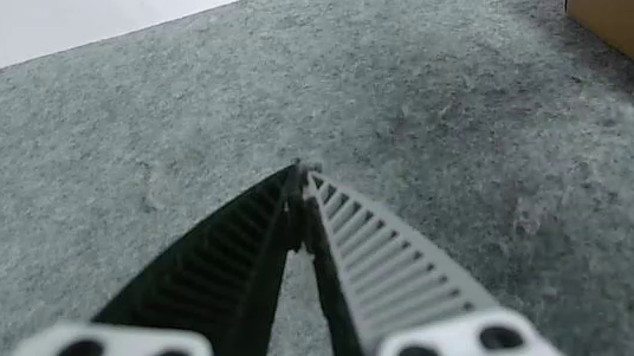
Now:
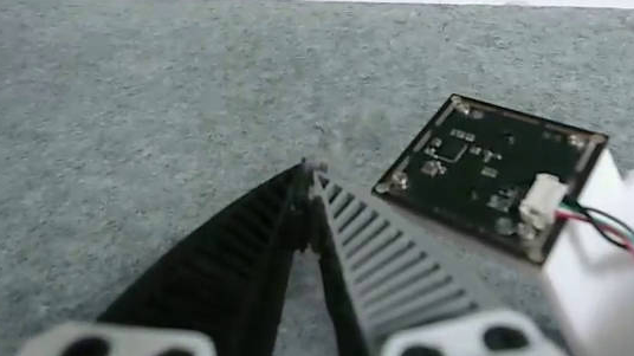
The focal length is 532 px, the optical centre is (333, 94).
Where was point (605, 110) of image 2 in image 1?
[399, 51]
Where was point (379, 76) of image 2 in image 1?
[192, 90]
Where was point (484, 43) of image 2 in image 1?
[286, 24]
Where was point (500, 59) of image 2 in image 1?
[303, 35]
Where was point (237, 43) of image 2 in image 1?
[41, 106]
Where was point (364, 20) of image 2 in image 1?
[170, 39]
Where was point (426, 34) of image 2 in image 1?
[232, 34]
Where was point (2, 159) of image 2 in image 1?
out of view
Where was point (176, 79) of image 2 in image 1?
out of view
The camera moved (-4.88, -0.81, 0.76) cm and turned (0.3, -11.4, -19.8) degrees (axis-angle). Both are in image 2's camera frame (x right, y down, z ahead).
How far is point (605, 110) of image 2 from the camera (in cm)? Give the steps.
Same point in image 1: (399, 51)
Lens distortion: small
Corrected for the turn = (399, 51) rotated by (-0.3, 11.4, 19.8) degrees = (519, 97)
Parallax in x = 519 − 605 = -86 px
Pixels from centre = 519 − 333 = 186 px
Depth = (focal length × move right − pixels from centre × move ahead) ÷ parallax = (532 × (-4.88) − 186 × 0.76) ÷ (-86) = (-2596.16 − 141.36) ÷ (-86) = -2737.52 ÷ (-86) = 31.8 cm
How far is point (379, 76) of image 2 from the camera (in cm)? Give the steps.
Same point in image 1: (192, 90)
Lens distortion: small
Corrected for the turn = (192, 90) rotated by (-0.3, 11.4, 19.8) degrees = (308, 65)
Parallax in x = 308 − 379 = -71 px
Pixels from centre = 308 − 333 = -25 px
Depth = (focal length × move right − pixels from centre × move ahead) ÷ parallax = (532 × (-4.88) − (-25) × 0.76) ÷ (-71) = (-2596.16 − (-19)) ÷ (-71) = -2577.16 ÷ (-71) = 36.3 cm
